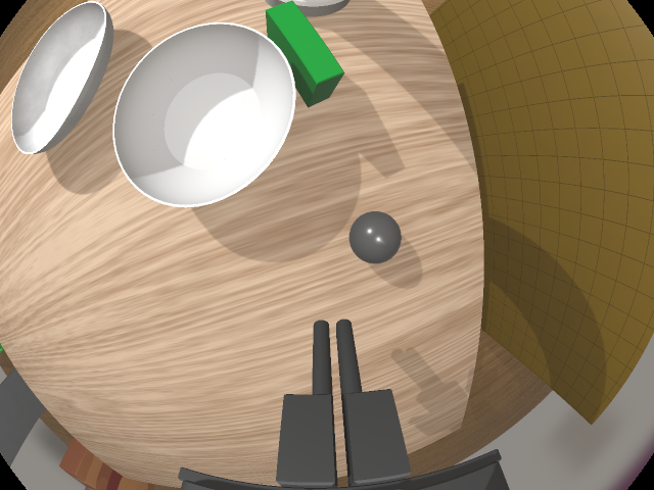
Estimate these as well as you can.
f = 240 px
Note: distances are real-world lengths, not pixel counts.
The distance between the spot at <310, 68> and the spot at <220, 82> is 8.6 centimetres.
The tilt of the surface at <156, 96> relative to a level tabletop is 51 degrees.
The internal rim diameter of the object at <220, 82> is 13.3 centimetres.
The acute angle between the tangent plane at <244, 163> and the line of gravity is 40 degrees.
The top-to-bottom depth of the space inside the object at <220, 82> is 4.1 centimetres.
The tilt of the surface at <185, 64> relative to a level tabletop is 52 degrees.
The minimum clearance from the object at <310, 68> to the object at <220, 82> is 0.5 centimetres.
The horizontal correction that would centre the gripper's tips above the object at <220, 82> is 16.7 centimetres.
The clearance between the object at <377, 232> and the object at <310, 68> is 9.8 centimetres.
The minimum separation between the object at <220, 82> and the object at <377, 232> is 7.9 centimetres.
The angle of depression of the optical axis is 72 degrees.
